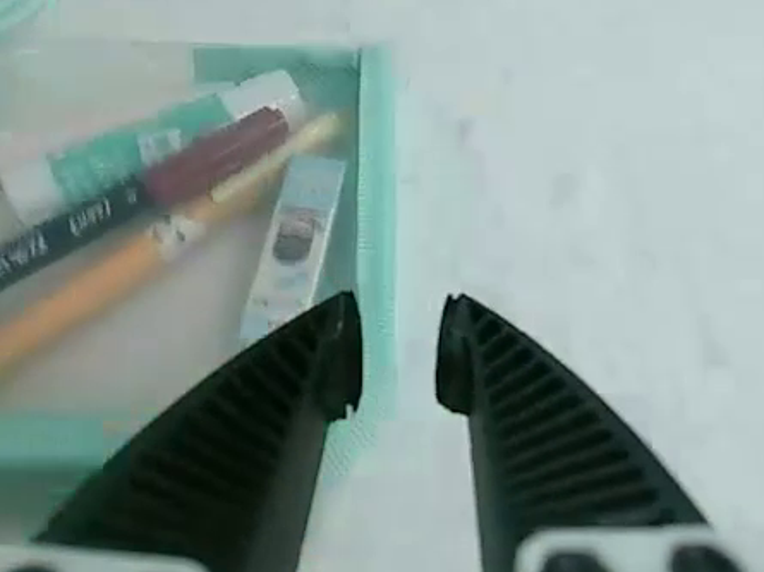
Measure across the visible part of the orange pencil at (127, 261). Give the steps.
Physical size ~ 1.1 cm
Endpoints: (119, 248), (142, 284)
Apparent size = sqrt((142 - 119)**2 + (284 - 248)**2) = 43 px
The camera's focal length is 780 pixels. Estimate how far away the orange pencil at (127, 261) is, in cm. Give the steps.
Depth = focal length * physical size / apparent size = 780 * 1.1 / 43 = 20.0 cm
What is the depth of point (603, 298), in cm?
20.9
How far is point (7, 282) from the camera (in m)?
0.205
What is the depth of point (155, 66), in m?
0.254
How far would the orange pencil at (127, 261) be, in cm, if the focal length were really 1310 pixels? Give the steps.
Depth = focal length * physical size / apparent size = 1310 * 1.1 / 43 = 33.5 cm
